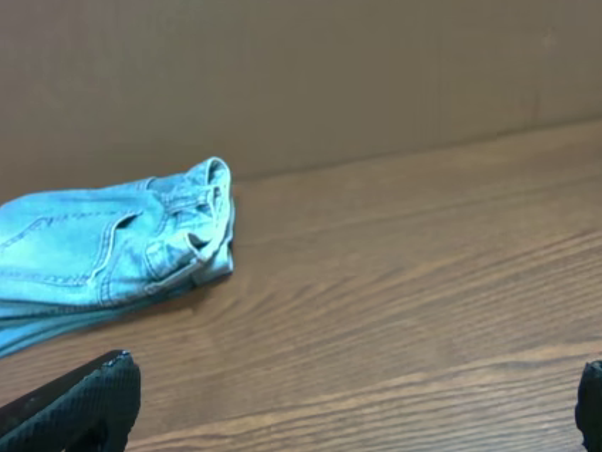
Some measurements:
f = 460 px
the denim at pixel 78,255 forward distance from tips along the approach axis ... 29 cm
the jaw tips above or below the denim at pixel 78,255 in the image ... Below
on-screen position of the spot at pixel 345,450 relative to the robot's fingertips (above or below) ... Below
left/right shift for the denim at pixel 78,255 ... Left by 26 cm
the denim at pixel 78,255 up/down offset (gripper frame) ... Down by 15 cm
